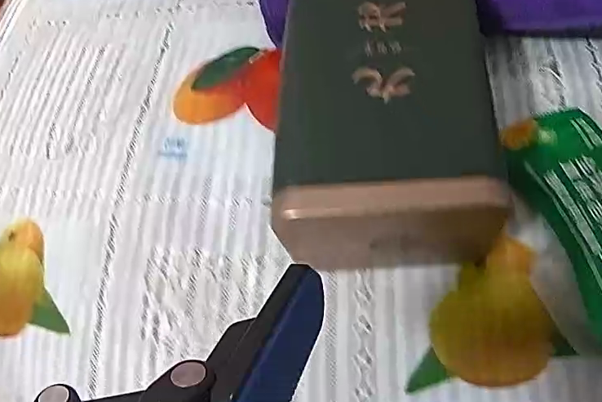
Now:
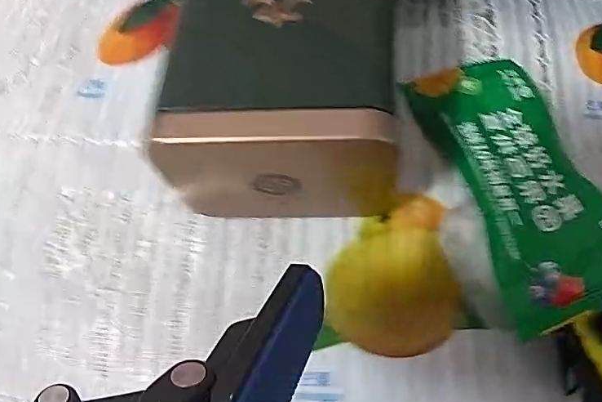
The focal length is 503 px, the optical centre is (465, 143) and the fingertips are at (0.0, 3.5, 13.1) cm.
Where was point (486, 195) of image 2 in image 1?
[575, 239]
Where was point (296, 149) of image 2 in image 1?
[421, 216]
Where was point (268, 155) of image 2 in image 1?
[394, 223]
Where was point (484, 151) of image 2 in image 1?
[567, 198]
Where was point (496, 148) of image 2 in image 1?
[577, 194]
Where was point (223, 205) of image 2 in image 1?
[335, 262]
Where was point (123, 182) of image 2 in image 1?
[218, 240]
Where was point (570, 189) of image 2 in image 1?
out of view
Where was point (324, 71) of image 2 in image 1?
[440, 143]
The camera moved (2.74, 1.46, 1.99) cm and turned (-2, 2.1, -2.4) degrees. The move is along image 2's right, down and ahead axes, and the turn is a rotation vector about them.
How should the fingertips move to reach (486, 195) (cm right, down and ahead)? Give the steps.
Same point in image 1: (575, 239)
Lens distortion: small
Without the rotation = (575, 239) rotated by (2, -2.1, 2.4) degrees = (552, 224)
Shift in x = 552 - 486 = 66 px
Pixels from centre = 552 - 465 = 87 px
Depth = (focal length × move right - pixels from centre × move ahead) / shift = (503 × 2.74 - 87 × 1.99) / 66 = (1378.22 - 173.13) / 66 = 1205.09 / 66 = 18.3 cm
Right of the camera = (x - centre x) × depth / focal length = (486 - 465) × 18.3 / 503 = 0.8 cm
Down from the camera = (y - centre y) × depth / focal length = (195 - 143) × 18.3 / 503 = 1.9 cm
From the fingertips = (right, down, depth) - fingertips = (0.8, 1.9, 18.3) - (0.0, 3.5, 13.1) = (0.8, -1.6, 5.2) cm
Would closing now pinch that exact spot? no
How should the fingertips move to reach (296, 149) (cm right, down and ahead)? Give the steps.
Same point in image 1: (421, 216)
Lens distortion: small
Without the rotation = (421, 216) rotated by (2, -2.1, 2.4) degrees = (400, 196)
Shift in x = 400 - 296 = 104 px
Pixels from centre = 400 - 465 = -65 px
Depth = (focal length × move right - pixels from centre × move ahead) / shift = (503 × 2.74 - (-65) × 1.99) / 104 = (1378.22 - (-129.35)) / 104 = 1507.57 / 104 = 14.5 cm
Right of the camera ≈ -5.1 cm
Down from the camera ≈ 0.2 cm
From the fingertips = (right, down, depth) - fingertips = (-5.1, 0.2, 14.5) - (0.0, 3.5, 13.1) = (-5.1, -3.3, 1.4) cm
Would closing now pinch that exact spot? no
